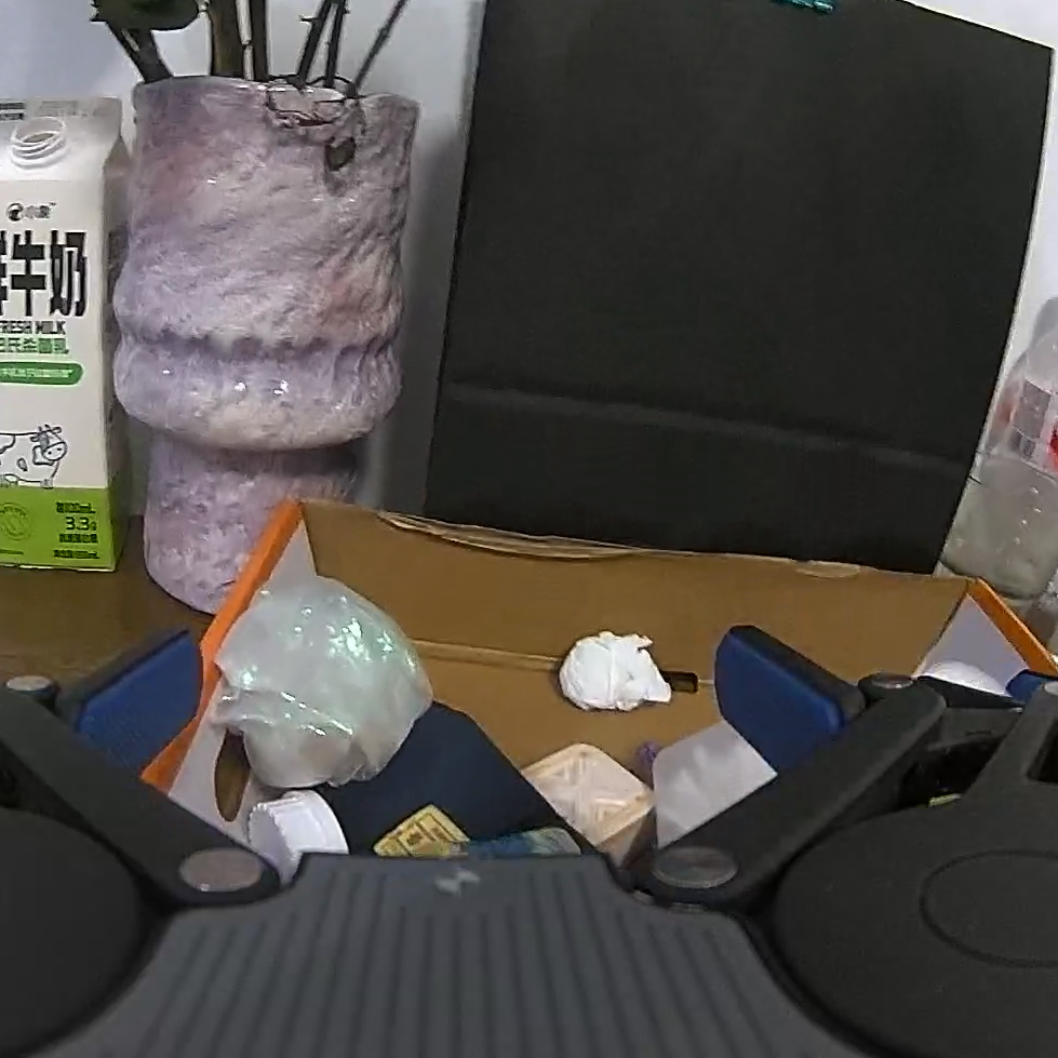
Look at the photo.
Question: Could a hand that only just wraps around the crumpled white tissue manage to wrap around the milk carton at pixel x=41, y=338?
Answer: no

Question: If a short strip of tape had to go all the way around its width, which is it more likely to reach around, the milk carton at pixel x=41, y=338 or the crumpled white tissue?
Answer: the crumpled white tissue

